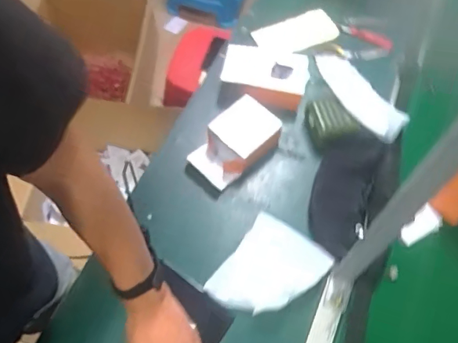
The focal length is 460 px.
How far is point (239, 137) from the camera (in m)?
0.855
